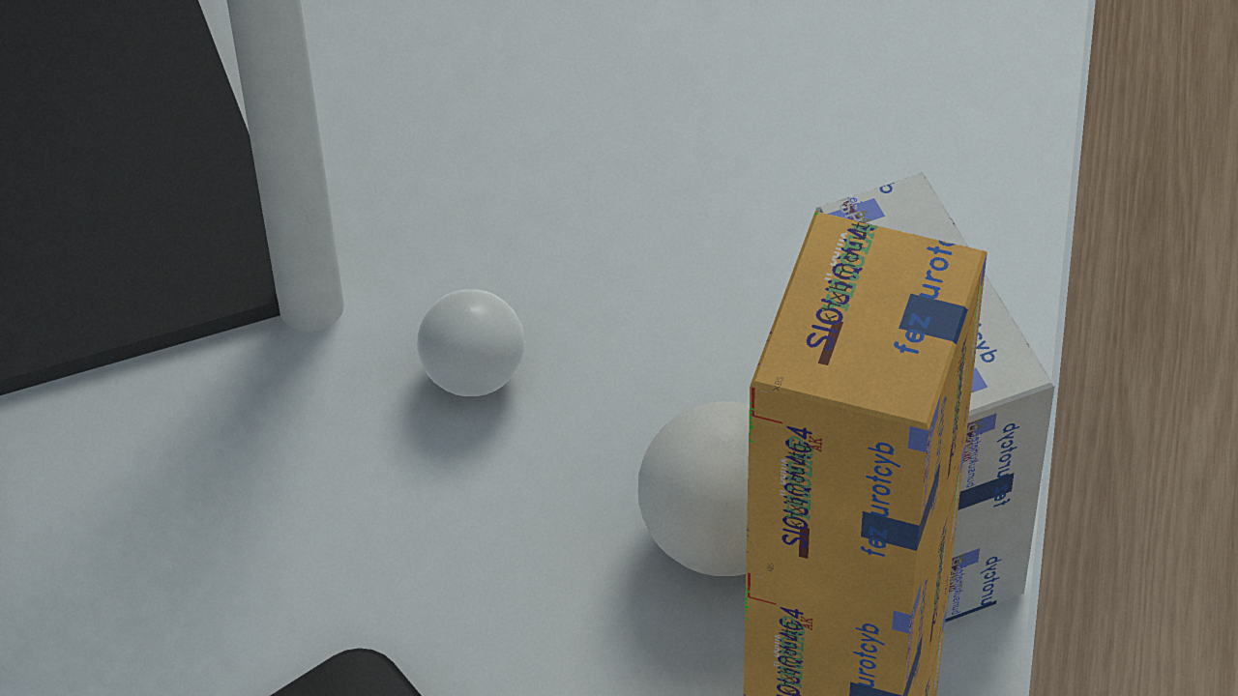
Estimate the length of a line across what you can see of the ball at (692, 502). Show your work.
Actual size ≈ 3.9 cm
Opposite edges: (691, 568), (694, 407)
Size in the image = sqrt((694 - 691)^2 + (568 - 407)^2) = 161 px
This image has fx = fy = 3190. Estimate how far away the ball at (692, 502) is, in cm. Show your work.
Depth = focal length * actual size / size in the image = 3190 * 3.9 / 161 = 77.3 cm
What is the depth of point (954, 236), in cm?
74.5
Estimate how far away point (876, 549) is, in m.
0.65
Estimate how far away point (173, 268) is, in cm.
84.8
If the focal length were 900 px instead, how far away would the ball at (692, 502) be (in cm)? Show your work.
Depth = focal length * actual size / size in the image = 900 * 3.9 / 161 = 21.8 cm
